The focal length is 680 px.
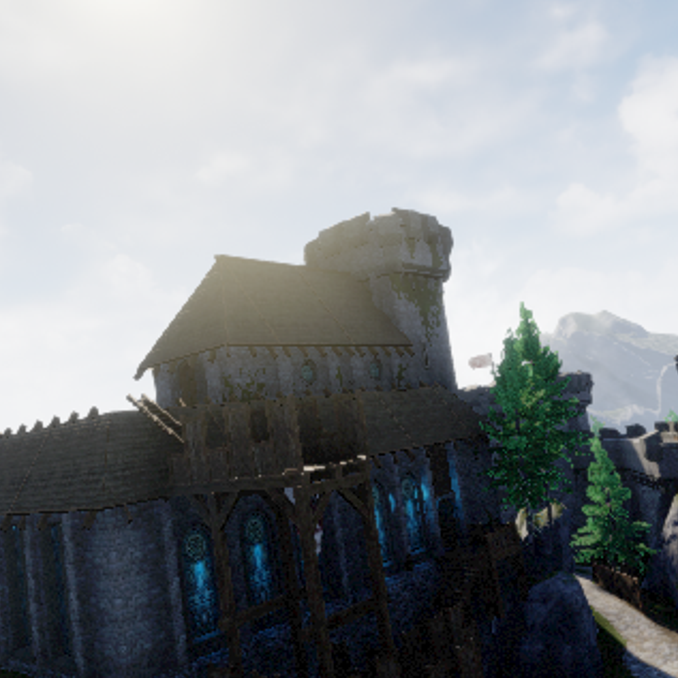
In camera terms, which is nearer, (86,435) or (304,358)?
(86,435)

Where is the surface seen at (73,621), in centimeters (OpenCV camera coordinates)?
(-911, 968, 2250)

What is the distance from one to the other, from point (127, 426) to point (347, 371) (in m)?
16.1

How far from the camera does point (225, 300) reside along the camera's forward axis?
110ft

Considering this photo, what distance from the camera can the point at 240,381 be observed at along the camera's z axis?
31902mm

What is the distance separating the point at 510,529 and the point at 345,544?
33.9ft

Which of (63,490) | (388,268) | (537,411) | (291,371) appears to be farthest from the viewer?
(388,268)

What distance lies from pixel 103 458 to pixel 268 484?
22.2 feet

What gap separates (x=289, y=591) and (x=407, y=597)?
36.1 feet

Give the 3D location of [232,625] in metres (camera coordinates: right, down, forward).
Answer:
(-3.42, 9.03, 20.96)

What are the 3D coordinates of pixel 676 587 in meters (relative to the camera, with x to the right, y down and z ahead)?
(22.92, 17.13, 47.77)

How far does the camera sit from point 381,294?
44.4 meters

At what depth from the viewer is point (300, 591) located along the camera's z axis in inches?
934

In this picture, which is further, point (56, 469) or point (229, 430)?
point (56, 469)

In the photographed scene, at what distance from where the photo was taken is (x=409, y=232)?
44.8m

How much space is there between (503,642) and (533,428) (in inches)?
450

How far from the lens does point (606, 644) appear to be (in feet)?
135

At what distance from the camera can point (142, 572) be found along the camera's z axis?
74.0ft

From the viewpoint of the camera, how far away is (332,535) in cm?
2993

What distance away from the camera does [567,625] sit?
1420 inches

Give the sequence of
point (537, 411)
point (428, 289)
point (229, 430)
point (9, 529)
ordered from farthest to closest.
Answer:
point (428, 289) > point (537, 411) > point (9, 529) > point (229, 430)

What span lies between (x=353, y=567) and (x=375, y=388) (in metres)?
10.9

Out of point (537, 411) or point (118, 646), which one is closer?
point (118, 646)
